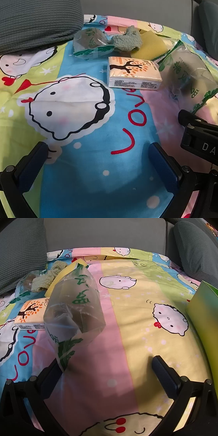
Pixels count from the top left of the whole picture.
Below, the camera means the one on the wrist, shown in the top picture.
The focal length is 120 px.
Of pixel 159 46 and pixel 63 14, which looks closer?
pixel 159 46

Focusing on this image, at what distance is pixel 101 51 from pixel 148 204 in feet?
0.683

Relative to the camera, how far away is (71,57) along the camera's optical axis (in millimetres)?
210

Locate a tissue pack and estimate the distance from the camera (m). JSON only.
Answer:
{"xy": [133, 75], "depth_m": 0.142}

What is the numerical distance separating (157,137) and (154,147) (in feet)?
0.081

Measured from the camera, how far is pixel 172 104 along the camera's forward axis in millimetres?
148

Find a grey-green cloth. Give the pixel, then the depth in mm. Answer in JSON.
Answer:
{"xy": [126, 39], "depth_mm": 164}

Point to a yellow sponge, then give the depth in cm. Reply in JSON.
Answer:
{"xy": [150, 48], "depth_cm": 17.0}

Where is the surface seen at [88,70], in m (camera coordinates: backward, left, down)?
(-0.181, 0.031, -0.060)

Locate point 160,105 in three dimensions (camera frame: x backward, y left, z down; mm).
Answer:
(-144, -66, -4)

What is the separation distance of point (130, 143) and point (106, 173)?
0.036m

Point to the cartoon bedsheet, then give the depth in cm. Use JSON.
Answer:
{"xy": [65, 112], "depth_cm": 12.4}

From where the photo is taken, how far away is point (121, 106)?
13.7cm

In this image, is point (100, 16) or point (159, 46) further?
point (100, 16)

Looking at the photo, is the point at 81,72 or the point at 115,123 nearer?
the point at 115,123

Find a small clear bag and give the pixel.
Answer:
(90, 42)

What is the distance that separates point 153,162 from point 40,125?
11.6 cm

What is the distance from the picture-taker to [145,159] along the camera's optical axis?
0.333 ft

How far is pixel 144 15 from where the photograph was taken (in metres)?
0.374

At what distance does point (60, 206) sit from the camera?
0.067 m

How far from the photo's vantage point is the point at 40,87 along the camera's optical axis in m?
0.151

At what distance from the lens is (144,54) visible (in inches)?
6.90
